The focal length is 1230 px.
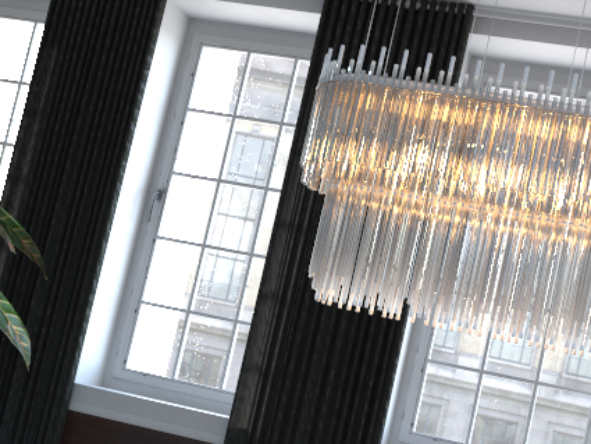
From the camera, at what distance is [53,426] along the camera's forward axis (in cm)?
594

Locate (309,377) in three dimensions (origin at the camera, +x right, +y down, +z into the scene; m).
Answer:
(0.06, 0.71, 5.58)

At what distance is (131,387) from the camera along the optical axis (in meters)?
6.31

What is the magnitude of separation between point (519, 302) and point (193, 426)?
2653 mm

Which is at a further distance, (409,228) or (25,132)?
(25,132)

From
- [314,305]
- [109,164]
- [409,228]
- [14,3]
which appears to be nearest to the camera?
[409,228]

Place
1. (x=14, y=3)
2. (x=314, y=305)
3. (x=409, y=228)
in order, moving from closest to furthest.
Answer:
(x=409, y=228) → (x=314, y=305) → (x=14, y=3)

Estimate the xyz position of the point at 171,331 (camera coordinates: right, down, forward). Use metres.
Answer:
(-0.63, 0.56, 6.32)

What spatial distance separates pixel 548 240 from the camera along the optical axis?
3511 millimetres

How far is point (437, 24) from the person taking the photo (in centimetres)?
572

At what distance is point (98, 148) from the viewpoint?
242 inches

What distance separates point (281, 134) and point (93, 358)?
4.84 ft

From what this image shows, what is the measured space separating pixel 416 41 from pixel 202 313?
1744 mm

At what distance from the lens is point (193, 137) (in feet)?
21.3

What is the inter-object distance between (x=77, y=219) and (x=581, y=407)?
259cm

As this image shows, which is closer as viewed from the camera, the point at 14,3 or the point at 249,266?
the point at 249,266

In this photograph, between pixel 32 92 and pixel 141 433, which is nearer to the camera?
pixel 141 433

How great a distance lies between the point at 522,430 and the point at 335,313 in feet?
3.40

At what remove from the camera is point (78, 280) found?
19.8 ft

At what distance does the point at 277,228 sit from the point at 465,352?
42.2 inches

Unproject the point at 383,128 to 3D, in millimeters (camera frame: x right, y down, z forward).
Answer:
(260, -275, 3654)

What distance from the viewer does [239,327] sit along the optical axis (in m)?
6.21

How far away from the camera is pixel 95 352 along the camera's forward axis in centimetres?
626
